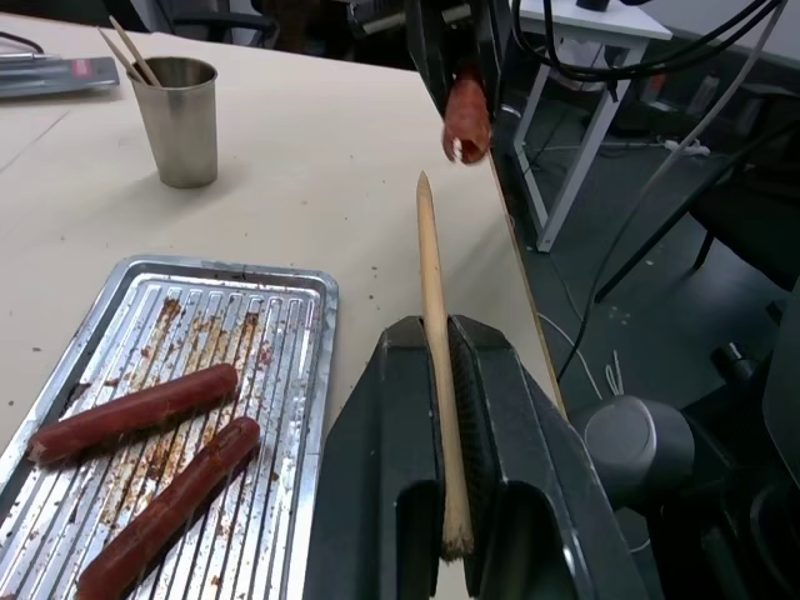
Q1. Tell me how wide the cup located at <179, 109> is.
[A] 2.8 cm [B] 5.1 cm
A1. B

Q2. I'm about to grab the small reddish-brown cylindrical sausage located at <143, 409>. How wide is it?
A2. 1.7 cm

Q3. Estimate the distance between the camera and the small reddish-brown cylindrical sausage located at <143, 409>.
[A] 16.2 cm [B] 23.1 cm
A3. B

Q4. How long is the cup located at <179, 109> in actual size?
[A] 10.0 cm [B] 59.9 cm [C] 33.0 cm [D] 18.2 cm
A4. A

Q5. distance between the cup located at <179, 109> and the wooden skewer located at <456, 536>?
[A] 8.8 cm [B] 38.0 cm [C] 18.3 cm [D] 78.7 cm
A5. B

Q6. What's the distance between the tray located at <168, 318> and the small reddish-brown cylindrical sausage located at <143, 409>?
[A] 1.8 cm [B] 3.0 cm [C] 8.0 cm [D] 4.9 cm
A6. C

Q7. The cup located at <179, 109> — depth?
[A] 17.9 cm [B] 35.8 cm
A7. B

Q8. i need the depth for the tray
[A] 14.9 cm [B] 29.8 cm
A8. B

